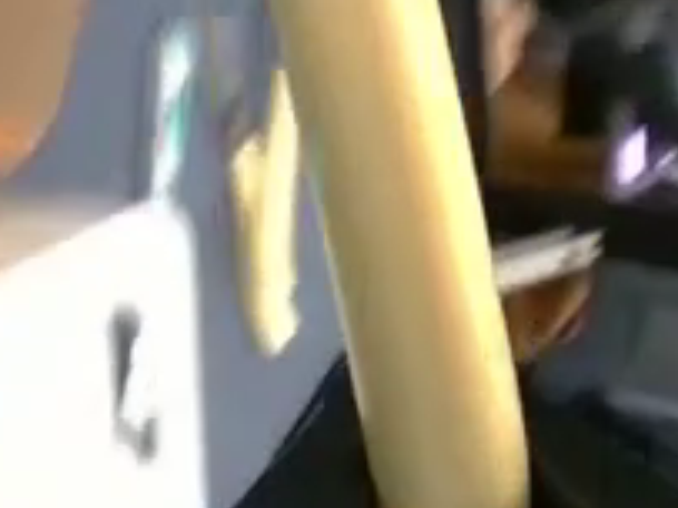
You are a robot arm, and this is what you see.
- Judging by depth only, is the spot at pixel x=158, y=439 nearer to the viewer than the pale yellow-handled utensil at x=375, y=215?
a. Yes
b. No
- b.
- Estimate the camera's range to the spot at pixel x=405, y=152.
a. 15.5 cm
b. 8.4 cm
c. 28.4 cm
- b.
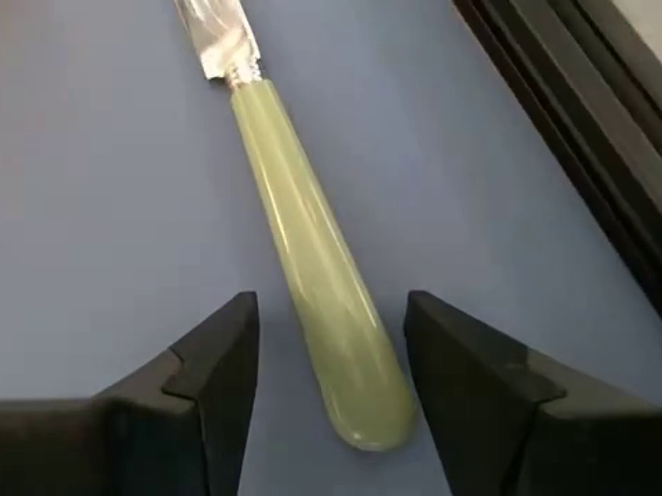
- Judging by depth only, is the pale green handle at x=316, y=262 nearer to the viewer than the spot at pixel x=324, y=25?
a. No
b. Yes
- b.
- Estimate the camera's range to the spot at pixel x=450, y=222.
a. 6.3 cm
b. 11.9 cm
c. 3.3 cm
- b.
